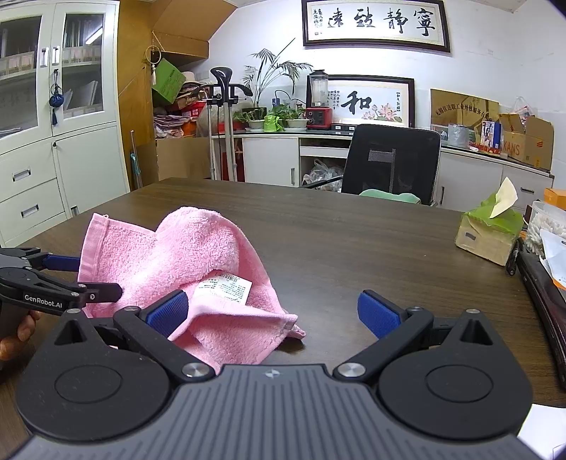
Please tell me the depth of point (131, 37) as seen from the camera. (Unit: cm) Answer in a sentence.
Point (131, 37) appears at a camera distance of 133.4cm.
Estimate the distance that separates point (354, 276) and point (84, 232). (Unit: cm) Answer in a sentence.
Measured in 3D, the distance from point (354, 276) to point (84, 232) is 52.0cm.
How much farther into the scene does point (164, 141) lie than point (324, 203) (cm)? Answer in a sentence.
The front-to-back separation from point (324, 203) back to point (164, 141) is 102.7cm.
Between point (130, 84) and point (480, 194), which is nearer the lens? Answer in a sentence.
Comparing how far point (480, 194) and point (130, 84) are from the camera, the nearer is point (480, 194).
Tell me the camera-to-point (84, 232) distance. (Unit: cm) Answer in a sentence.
Seen from the camera, point (84, 232) lies at a depth of 45.1cm.
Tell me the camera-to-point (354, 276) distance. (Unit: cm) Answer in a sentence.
Seen from the camera, point (354, 276) lies at a depth of 29.9cm.
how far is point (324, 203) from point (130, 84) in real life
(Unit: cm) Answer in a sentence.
Measured point to point, point (130, 84) and point (324, 203) are 183.5cm apart.
